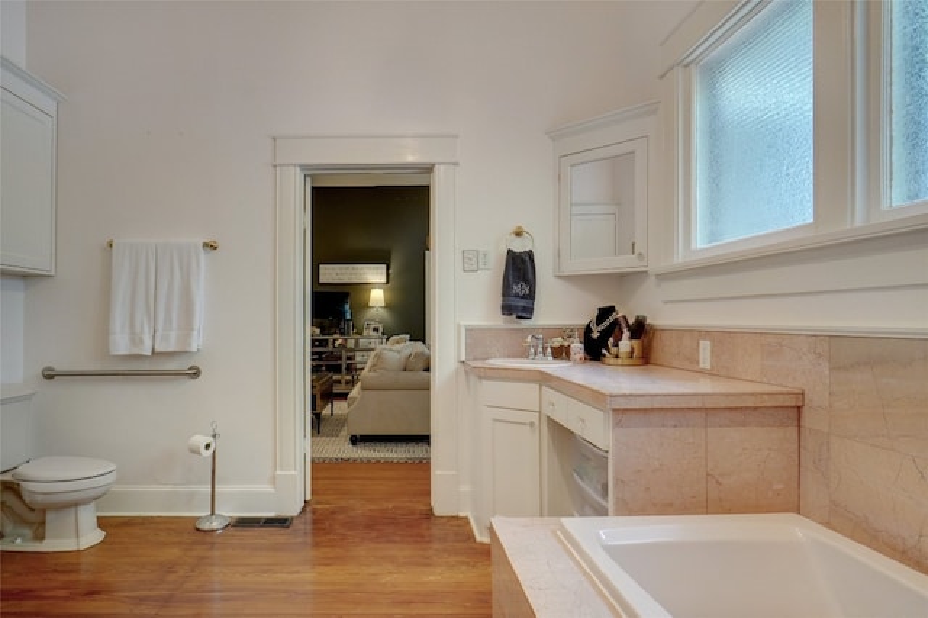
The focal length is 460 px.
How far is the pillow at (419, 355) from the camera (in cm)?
410.2
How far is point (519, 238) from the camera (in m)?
2.697
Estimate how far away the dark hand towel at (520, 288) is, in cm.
260.5
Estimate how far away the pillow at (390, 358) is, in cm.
407.0
